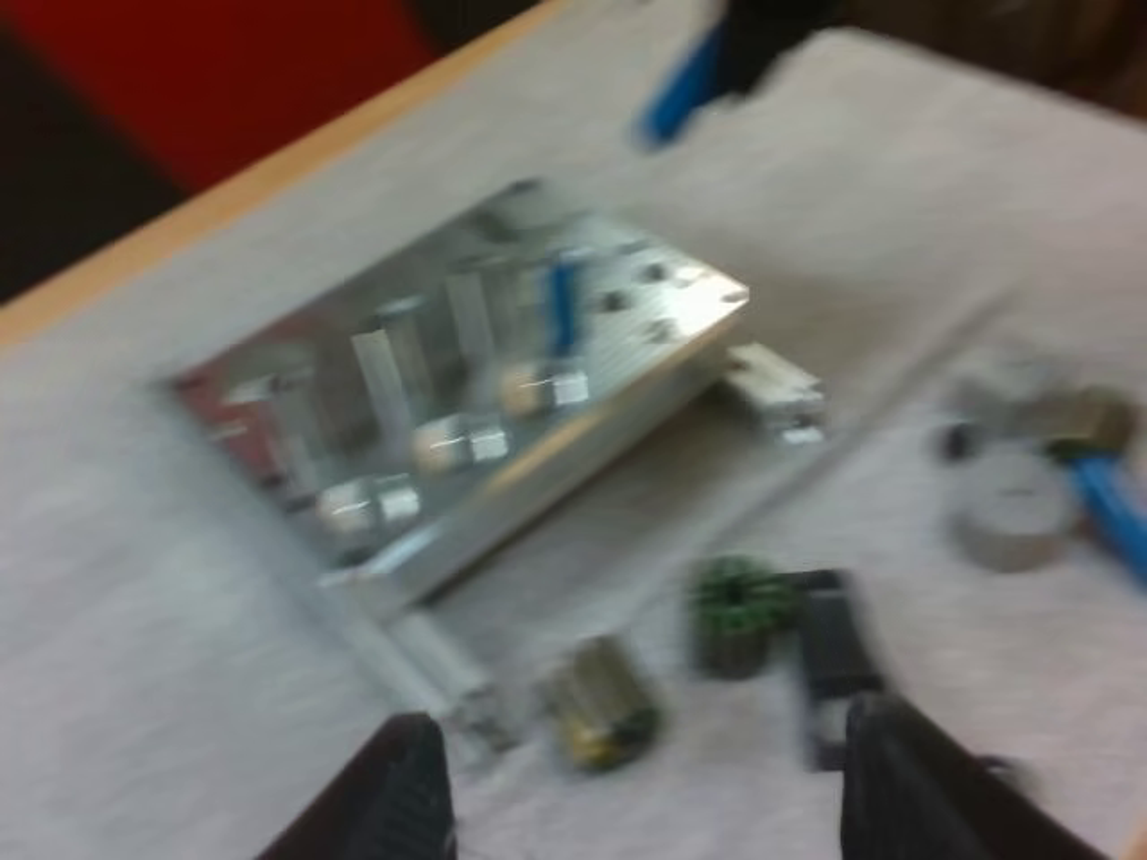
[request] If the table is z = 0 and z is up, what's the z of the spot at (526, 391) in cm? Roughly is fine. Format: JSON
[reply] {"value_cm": 5}
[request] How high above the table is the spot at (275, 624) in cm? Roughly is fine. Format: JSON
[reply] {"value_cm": 0}
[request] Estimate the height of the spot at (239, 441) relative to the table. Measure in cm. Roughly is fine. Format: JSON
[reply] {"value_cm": 5}
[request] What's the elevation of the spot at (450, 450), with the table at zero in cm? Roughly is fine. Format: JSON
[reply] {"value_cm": 5}
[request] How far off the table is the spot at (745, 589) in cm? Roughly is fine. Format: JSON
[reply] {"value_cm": 4}
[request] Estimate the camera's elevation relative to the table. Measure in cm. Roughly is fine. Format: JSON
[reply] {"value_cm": 41}
